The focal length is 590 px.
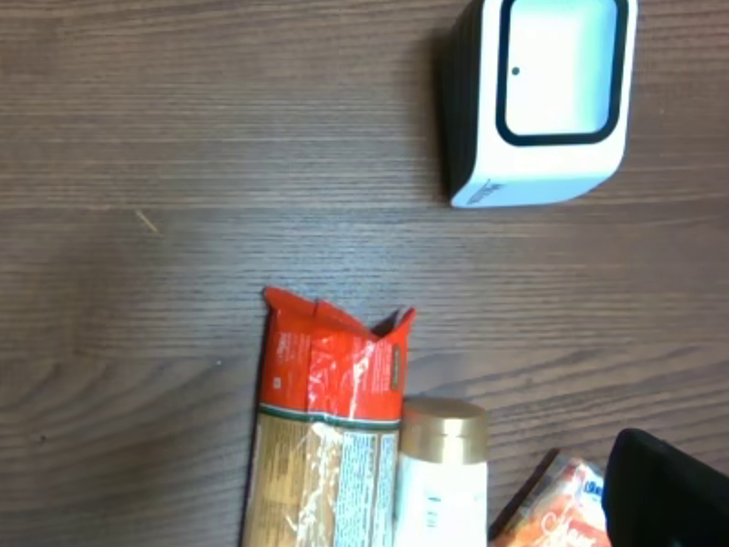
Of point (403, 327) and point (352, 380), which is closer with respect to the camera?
point (352, 380)

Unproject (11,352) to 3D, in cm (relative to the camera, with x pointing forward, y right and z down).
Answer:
(31.7, -20.3, 4.6)

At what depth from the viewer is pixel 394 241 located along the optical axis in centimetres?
38.0

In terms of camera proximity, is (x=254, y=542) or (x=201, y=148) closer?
(x=254, y=542)

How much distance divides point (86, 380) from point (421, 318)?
0.21 metres

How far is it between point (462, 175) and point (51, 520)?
12.11 inches

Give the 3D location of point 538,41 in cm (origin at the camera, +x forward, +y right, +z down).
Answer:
(32.5, 9.1, -12.4)

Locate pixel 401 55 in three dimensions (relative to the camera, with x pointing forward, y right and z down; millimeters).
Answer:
(392, 24, -144)

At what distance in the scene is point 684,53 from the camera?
44.6cm

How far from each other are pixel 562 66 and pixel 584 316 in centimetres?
16.3

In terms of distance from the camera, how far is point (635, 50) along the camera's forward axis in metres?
0.44

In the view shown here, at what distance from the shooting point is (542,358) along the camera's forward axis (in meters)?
0.40

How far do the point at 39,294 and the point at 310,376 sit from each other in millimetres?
165

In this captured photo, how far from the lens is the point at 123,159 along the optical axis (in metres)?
0.34

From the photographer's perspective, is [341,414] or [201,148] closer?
[341,414]

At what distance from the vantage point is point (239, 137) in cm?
36.1

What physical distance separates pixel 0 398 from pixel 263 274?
0.17 meters

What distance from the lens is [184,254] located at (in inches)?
13.65

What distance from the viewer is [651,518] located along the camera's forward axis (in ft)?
0.27

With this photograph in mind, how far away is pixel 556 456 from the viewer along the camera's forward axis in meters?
0.40

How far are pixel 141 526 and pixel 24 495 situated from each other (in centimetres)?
6.8
